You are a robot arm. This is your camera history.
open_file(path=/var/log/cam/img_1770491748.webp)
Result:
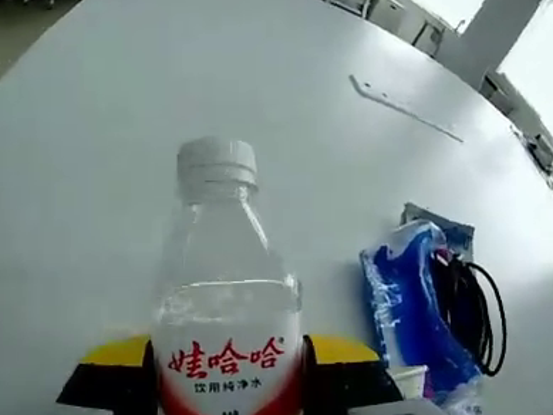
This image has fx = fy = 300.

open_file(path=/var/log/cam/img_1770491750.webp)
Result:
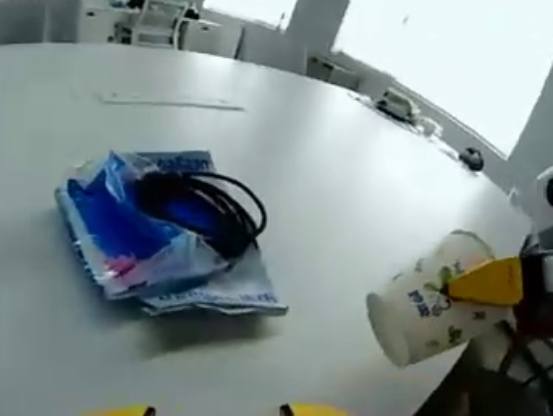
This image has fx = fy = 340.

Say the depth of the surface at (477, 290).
Close to 16.7 cm.
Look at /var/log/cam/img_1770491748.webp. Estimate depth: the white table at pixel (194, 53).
31.6 cm or so.
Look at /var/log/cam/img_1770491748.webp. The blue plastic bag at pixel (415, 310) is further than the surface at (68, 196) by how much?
Around 2.8 cm deeper.
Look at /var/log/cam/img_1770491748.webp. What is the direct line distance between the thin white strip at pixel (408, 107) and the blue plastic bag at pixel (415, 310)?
Just about 41.1 cm.
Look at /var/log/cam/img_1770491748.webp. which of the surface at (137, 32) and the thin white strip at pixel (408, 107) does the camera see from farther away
The more distant is the thin white strip at pixel (408, 107).
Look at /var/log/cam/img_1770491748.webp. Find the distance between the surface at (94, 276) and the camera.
That's 14.7 cm.
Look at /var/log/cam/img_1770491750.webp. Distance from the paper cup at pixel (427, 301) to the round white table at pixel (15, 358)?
Straight line: 24.4 cm.
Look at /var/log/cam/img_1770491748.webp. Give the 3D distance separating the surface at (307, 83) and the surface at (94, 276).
Straight line: 33.9 cm.
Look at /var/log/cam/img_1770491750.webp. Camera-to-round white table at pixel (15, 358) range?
13.9 cm.
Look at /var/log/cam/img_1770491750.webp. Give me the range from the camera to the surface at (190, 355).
That's 19.6 cm.
